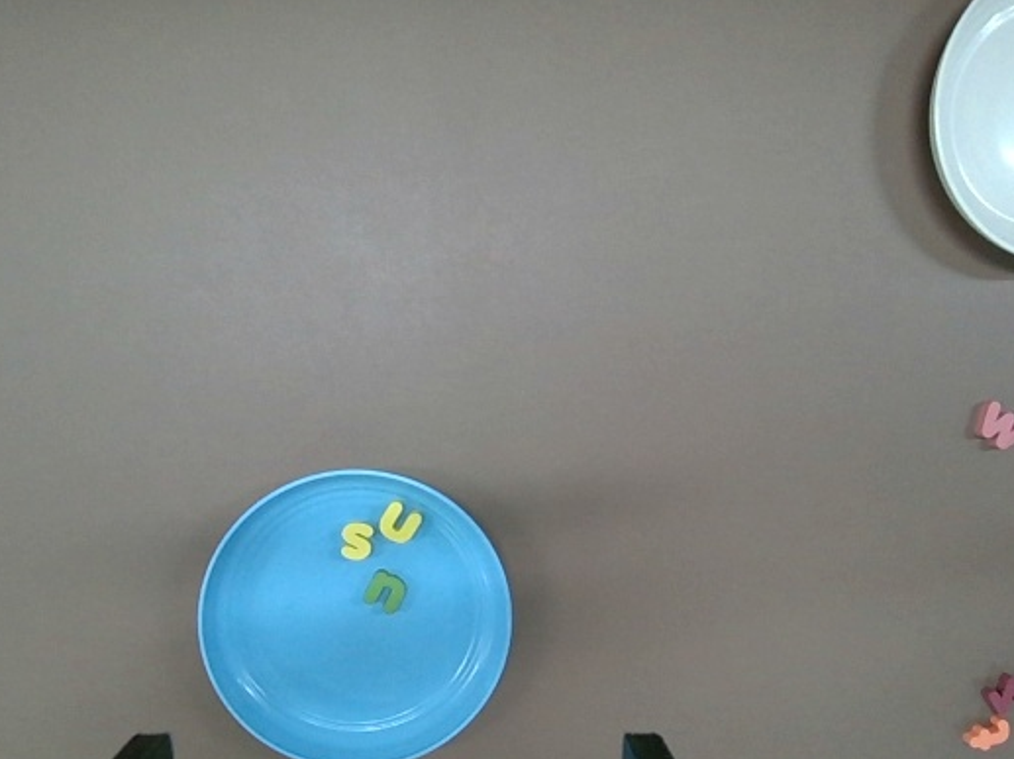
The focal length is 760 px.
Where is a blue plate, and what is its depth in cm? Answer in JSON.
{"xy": [357, 659], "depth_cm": 50.3}
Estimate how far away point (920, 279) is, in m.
0.503
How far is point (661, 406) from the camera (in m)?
0.502
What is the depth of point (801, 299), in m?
0.499
